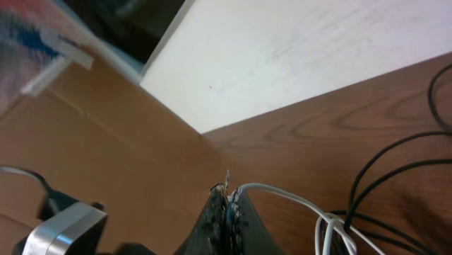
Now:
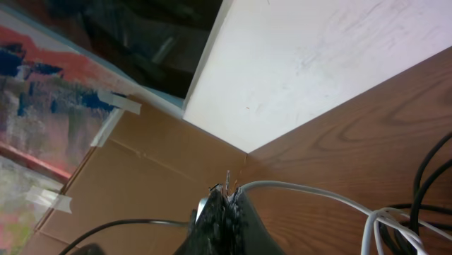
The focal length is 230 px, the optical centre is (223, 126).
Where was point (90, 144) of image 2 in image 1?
[21, 90]
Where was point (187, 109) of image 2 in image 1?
[146, 75]
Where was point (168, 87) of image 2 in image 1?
[129, 47]
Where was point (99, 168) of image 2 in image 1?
[28, 120]
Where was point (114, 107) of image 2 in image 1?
[59, 53]
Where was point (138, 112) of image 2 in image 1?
[88, 67]
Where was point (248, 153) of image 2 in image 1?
[201, 133]
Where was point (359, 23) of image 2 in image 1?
[335, 24]
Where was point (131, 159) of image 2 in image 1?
[71, 117]
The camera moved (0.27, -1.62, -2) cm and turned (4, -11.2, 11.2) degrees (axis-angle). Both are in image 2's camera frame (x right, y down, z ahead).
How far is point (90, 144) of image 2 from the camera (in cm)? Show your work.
Match in image 1: (21, 90)
Lens distortion: small
Without the rotation = (21, 90) rotated by (-4, 11.2, -11.2) degrees = (89, 140)
Shift in y = 140 - 144 = -4 px, too small to triangulate
Depth by eye ≈ 90.9 cm
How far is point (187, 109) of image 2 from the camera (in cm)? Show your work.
Match in image 1: (146, 75)
Lens distortion: small
Without the rotation = (146, 75) rotated by (-4, 11.2, -11.2) degrees = (187, 104)
Shift in y = 104 - 109 = -5 px, too small to triangulate
Depth by eye ≈ 97.2 cm
